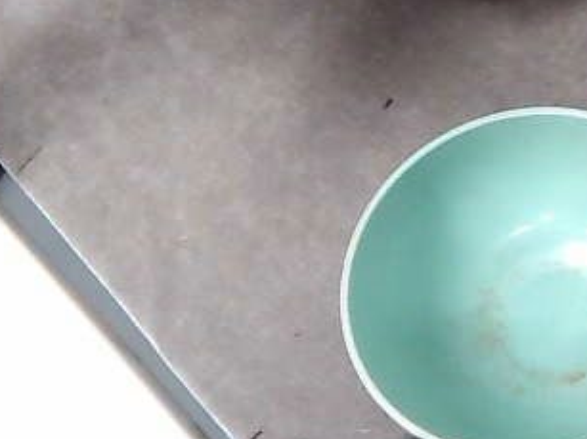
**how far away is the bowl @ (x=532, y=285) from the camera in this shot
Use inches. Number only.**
12.6

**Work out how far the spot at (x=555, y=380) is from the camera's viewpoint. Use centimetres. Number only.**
29.9

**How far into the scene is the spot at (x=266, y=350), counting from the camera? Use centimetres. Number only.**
36.4

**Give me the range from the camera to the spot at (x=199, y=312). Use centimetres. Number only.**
38.8

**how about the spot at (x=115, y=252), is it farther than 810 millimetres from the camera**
no

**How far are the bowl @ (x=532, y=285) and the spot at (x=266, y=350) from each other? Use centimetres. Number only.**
11.5

